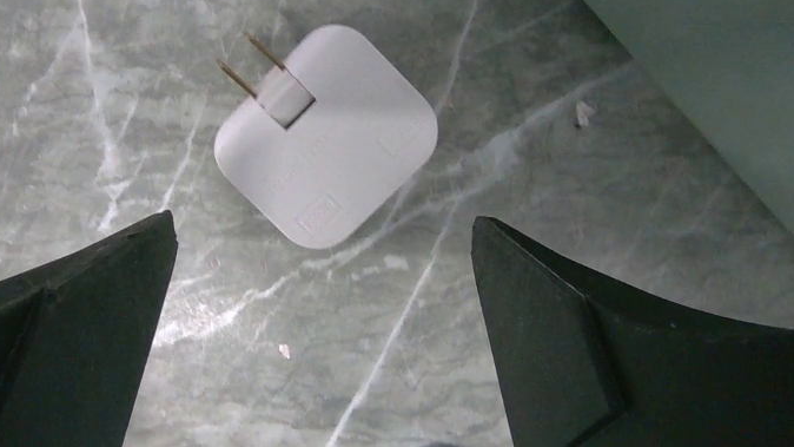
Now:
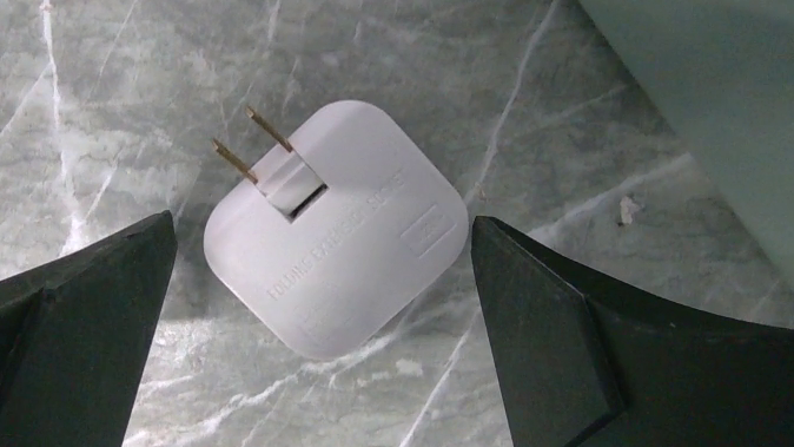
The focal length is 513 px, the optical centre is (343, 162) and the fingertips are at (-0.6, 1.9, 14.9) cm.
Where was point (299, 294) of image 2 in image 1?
[293, 191]
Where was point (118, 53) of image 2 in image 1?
[134, 2]
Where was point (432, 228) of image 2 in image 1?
[407, 132]
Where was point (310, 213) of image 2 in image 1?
[302, 122]
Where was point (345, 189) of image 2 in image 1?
[332, 102]
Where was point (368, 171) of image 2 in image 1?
[350, 87]
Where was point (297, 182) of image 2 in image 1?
[291, 96]
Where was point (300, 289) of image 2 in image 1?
[294, 187]
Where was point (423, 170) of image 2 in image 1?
[397, 85]
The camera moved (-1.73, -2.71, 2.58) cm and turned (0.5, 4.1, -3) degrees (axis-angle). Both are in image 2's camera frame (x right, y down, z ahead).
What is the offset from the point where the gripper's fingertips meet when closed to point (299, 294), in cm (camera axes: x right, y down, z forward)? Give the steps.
Match in image 1: (293, 191)
Lens distortion: small
Without the rotation = (293, 191) rotated by (-0.5, -4.1, 3) degrees = (254, 192)
Disparity in y = 192 - 294 = -102 px
Pixels from centre = 192 - 162 = 30 px
Depth = (focal length · move down - pixels from centre · move ahead) / disparity = (513 · (-2.71) - 30 · 2.58) / (-102) = (-1390.23 - 77.4) / (-102) = -1467.63 / (-102) = 14.4 cm
Right of the camera = (x - centre x) · depth / focal length = (299 - 343) · 14.4 / 513 = -1.2 cm
Down from the camera = (y - centre y) · depth / focal length = (294 - 162) · 14.4 / 513 = 3.7 cm
Offset = (right, down, depth) - fingertips = (-1.2, 3.7, 14.4) - (-0.6, 1.9, 14.9) = (-0.6, 1.8, -0.5) cm
Between the fingers? yes
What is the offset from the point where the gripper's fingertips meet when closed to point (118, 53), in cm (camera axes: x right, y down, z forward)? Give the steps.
Match in image 1: (134, 2)
Lens distortion: small
Without the rotation = (134, 2) rotated by (-0.5, -4.1, 3) degrees = (99, -10)
Disparity in y = -10 - 53 = -63 px
Pixels from centre = -10 - 162 = -172 px
Depth = (focal length · move down - pixels from centre · move ahead) / disparity = (513 · (-2.71) - (-172) · 2.58) / (-63) = (-1390.23 - (-443.76)) / (-63) = -946.47 / (-63) = 15.0 cm
Right of the camera = (x - centre x) · depth / focal length = (118 - 343) · 15.0 / 513 = -6.6 cm
Down from the camera = (y - centre y) · depth / focal length = (53 - 162) · 15.0 / 513 = -3.2 cm
Offset = (right, down, depth) - fingertips = (-6.6, -3.2, 15.0) - (-0.6, 1.9, 14.9) = (-6.0, -5.1, 0.1) cm
Between the fingers? no
